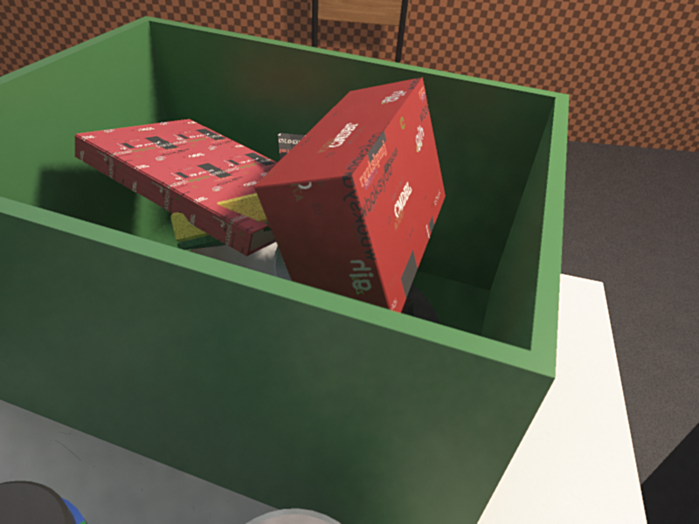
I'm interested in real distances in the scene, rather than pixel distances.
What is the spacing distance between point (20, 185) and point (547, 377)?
40.7 cm

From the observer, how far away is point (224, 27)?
8.473 ft

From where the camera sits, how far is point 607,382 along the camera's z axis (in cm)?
47.5

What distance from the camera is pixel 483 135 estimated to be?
1.484ft

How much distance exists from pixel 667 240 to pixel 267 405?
238.7 cm

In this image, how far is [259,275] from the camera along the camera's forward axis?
234mm

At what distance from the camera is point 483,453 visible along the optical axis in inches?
9.71

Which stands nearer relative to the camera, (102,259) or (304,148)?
(102,259)

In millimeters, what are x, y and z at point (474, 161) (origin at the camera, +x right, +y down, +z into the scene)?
(114, -92, 470)

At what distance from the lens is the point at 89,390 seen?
0.35 meters

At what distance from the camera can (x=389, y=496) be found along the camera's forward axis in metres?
0.30

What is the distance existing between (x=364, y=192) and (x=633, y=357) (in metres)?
1.74

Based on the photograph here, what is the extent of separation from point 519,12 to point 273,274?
8.021 feet

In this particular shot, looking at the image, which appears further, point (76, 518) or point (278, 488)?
point (278, 488)

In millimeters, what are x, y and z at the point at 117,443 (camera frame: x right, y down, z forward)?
(-178, 140, 396)

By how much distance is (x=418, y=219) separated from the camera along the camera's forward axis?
0.35 meters

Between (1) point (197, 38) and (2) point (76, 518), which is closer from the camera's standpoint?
(2) point (76, 518)
